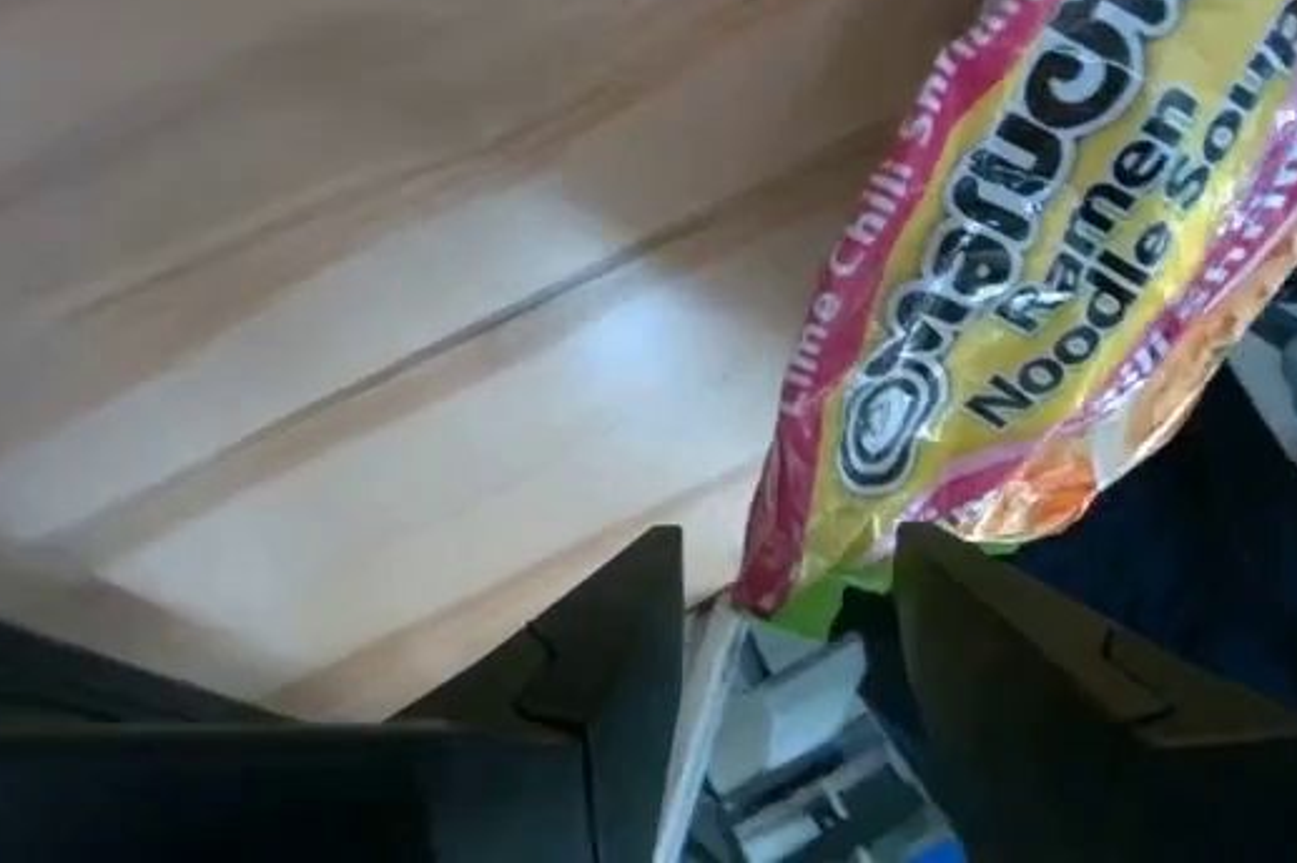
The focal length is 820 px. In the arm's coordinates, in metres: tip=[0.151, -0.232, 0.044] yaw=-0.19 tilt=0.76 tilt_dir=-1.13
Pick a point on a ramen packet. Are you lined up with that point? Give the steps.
Ramen packet: at (1079, 237)
Going straight down, the gripper lands at: (626, 302)
Gap right in the picture ≈ 0.053 m
Gap up in the picture ≈ 0.023 m
Picture right, in the arm's axes = (cos(yaw), sin(yaw)) = (cos(-0.19), sin(-0.19)) = (0.982, -0.189)
Picture up, in the arm's axes = (-sin(yaw), cos(yaw)) = (0.189, 0.982)
Move = gap right × picture right + gap up × picture up = 0.053 × (0.982, -0.189) + 0.023 × (0.189, 0.982) = (0.056, 0.013) m
Goal = tip + move = (0.151, -0.232) + (0.056, 0.013) = (0.207, -0.219) m
Distance to move = √(0.056² + 0.013²) = 0.057 m
Lined up (within 0.02 m)? 0.057 ≥ 0.02, so no
